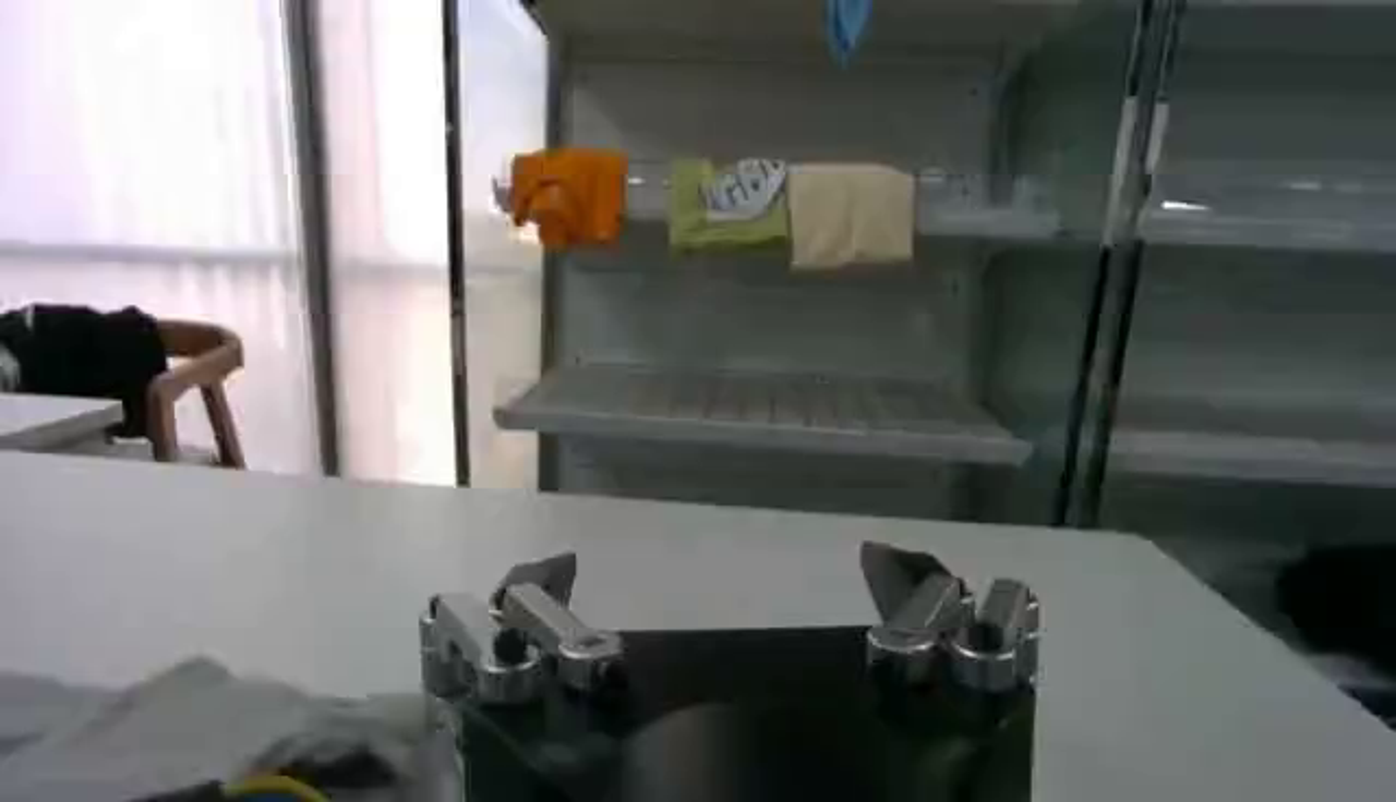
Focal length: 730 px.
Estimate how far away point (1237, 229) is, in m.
1.083
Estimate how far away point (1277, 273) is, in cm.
143.8
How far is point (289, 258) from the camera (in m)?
1.894
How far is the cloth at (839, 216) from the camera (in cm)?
113.1
